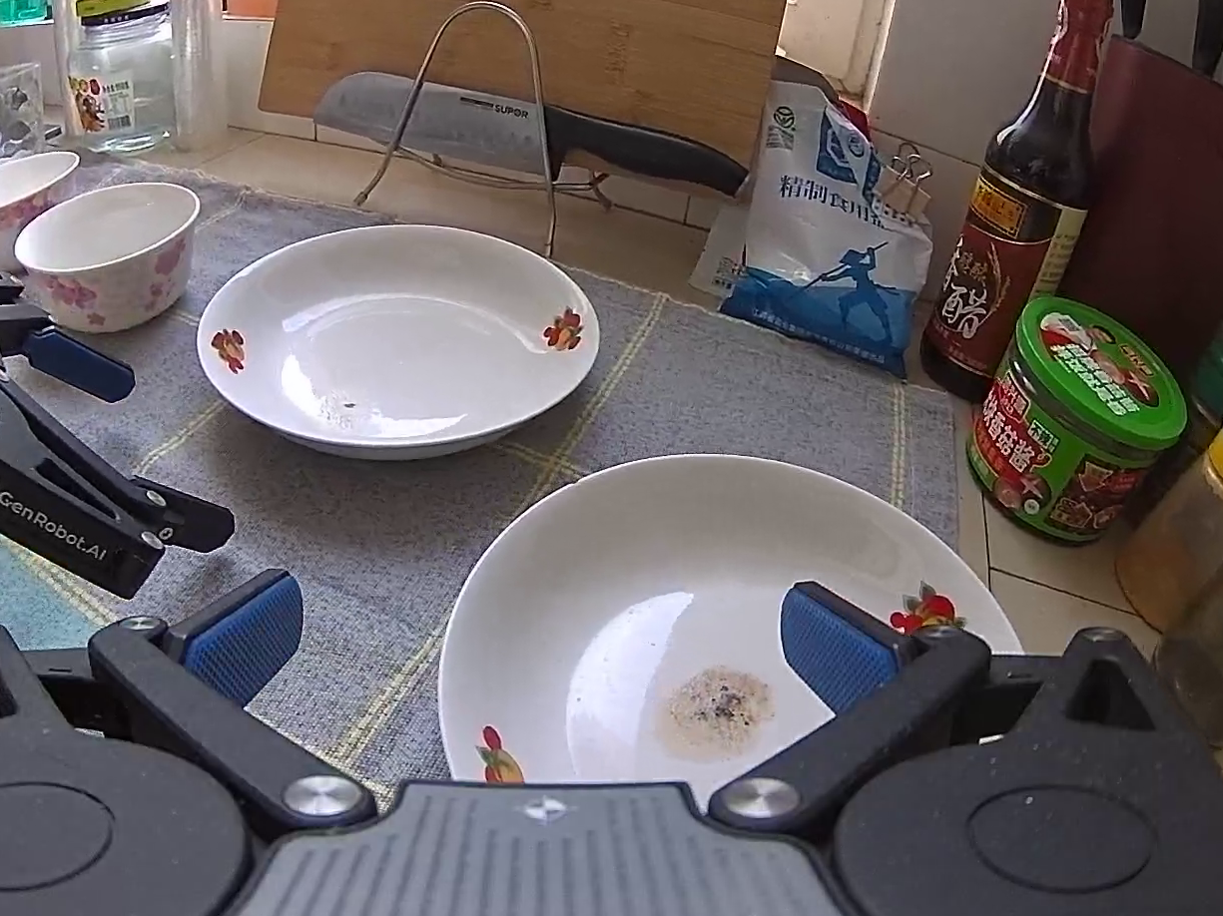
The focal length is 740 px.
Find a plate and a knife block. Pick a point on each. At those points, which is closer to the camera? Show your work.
Plate: pixel (382, 339), depth ≈ 35.1 cm
Knife block: pixel (1170, 218), depth ≈ 28.0 cm
Compare the depths: 28.0 < 35.1
Answer: knife block
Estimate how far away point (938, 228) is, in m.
0.428
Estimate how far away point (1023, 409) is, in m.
0.288
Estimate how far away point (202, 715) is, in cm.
6.6
